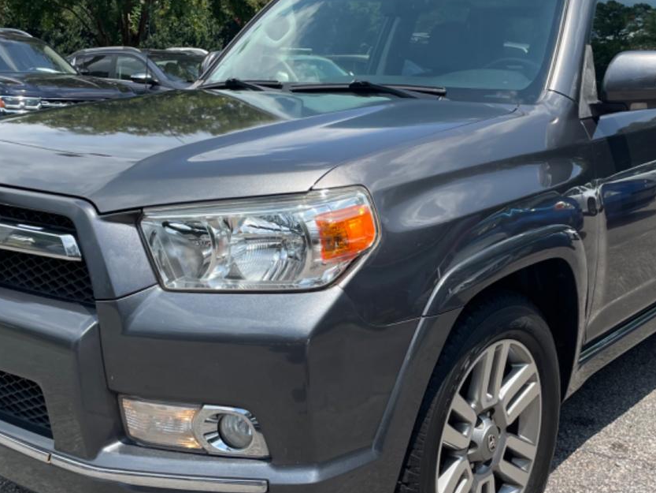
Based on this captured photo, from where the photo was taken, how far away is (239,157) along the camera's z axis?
226cm

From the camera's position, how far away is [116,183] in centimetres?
220

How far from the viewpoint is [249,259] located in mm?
2085

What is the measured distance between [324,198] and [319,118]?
632 millimetres

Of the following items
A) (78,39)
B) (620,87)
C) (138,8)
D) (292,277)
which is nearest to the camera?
(292,277)

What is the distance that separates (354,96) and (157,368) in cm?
137

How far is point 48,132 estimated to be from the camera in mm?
2683

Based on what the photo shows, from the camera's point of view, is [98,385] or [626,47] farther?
[626,47]

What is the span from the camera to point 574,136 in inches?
114

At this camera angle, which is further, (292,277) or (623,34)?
(623,34)

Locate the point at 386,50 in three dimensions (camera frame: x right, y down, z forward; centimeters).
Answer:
(22, -73, 344)

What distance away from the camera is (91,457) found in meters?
2.15

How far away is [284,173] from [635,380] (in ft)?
9.23

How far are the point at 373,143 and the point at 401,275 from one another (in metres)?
0.39

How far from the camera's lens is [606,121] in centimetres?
309

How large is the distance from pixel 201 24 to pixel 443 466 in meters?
18.9

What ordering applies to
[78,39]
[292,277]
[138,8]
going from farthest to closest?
[78,39]
[138,8]
[292,277]

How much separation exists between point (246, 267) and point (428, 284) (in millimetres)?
450

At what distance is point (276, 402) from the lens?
79.2 inches

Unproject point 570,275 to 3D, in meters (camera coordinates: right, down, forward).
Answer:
(0.76, 0.09, 2.82)

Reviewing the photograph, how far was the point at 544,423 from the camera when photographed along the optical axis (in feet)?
9.08

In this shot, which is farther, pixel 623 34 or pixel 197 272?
pixel 623 34

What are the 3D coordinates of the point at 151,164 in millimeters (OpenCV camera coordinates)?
(-430, -200, 2270)
